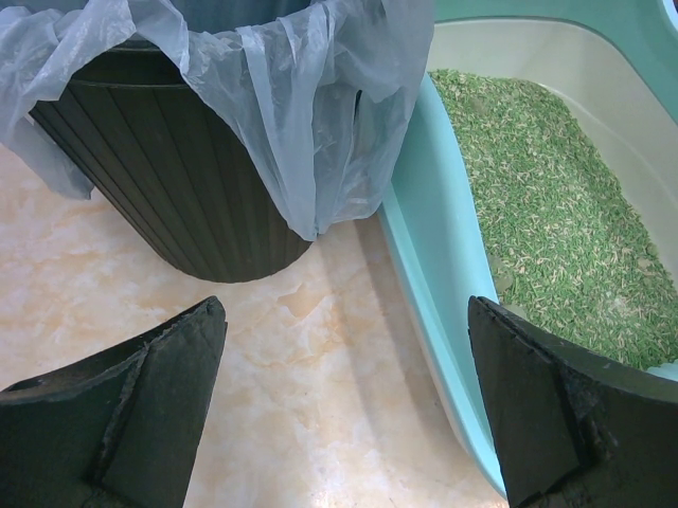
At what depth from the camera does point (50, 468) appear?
0.212 ft

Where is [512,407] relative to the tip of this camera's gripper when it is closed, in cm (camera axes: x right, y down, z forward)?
(4.3, 2.1, -4.2)

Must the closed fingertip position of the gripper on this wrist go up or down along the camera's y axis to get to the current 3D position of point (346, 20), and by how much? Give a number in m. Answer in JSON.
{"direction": "up", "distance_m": 0.102}

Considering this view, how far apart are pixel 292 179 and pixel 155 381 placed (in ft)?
0.340

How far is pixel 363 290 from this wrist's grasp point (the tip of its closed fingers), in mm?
254

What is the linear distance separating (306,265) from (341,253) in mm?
37

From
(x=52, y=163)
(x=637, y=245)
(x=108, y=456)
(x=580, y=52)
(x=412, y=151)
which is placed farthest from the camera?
(x=580, y=52)

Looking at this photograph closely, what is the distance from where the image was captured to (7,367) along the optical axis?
343 mm

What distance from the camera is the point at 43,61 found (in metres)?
0.129

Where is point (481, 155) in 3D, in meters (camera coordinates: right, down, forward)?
(0.154, -0.112, 0.464)

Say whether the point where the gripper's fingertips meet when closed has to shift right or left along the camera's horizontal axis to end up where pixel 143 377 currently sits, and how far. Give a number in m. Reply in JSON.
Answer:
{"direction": "left", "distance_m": 0.046}

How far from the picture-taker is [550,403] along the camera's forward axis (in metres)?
0.087

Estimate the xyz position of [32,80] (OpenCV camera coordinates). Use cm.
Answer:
(-9.8, -5.5, 12.8)

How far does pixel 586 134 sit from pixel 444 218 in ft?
1.106

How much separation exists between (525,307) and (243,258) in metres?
0.262

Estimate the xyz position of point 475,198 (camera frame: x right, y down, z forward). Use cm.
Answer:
(13.7, -5.9, 43.4)

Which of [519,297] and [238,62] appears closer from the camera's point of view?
[238,62]

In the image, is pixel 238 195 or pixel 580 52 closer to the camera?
pixel 238 195

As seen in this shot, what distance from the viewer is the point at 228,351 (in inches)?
14.40

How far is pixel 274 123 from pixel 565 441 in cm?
13.1

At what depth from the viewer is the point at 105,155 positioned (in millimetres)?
200

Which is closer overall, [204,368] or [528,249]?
[204,368]

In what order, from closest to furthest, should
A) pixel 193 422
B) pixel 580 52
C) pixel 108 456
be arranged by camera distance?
1. pixel 108 456
2. pixel 193 422
3. pixel 580 52

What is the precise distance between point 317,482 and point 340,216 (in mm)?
215

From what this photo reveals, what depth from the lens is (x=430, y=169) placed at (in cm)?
28.5

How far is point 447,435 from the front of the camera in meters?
0.352

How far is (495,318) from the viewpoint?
121 millimetres
